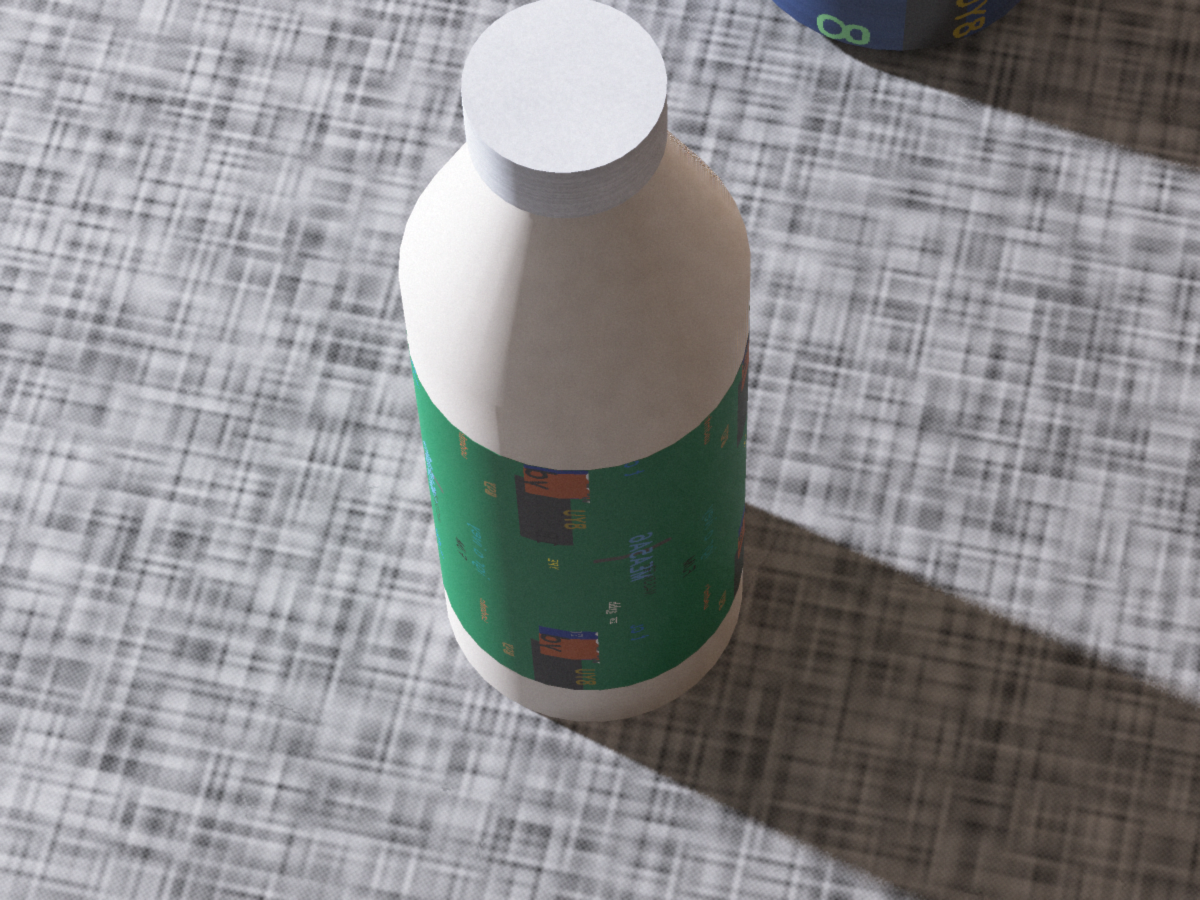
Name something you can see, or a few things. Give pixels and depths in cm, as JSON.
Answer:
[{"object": "bottle", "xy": [581, 372], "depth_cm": 56.9}]

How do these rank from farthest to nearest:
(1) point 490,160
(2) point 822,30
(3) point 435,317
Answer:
(2) point 822,30 > (3) point 435,317 > (1) point 490,160

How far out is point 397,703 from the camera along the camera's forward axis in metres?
0.69

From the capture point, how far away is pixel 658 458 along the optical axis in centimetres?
59.4

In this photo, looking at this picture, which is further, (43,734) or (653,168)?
(43,734)

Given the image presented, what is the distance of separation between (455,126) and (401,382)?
0.192ft

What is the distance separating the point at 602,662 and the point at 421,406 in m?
0.07

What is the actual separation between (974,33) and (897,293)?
62 mm

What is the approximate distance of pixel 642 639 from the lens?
2.144 ft

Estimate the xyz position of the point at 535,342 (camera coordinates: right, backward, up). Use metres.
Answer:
(-0.010, -0.566, 0.016)

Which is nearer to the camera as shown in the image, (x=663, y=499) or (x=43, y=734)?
(x=663, y=499)

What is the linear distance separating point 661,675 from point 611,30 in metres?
0.16

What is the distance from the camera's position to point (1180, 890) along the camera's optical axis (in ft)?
2.18

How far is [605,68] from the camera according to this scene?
541mm

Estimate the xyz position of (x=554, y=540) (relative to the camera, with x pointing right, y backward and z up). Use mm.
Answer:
(-8, -614, -15)

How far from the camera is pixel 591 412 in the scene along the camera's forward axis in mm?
574

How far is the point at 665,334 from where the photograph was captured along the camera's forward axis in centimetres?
57.0

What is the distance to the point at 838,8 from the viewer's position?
2.400ft
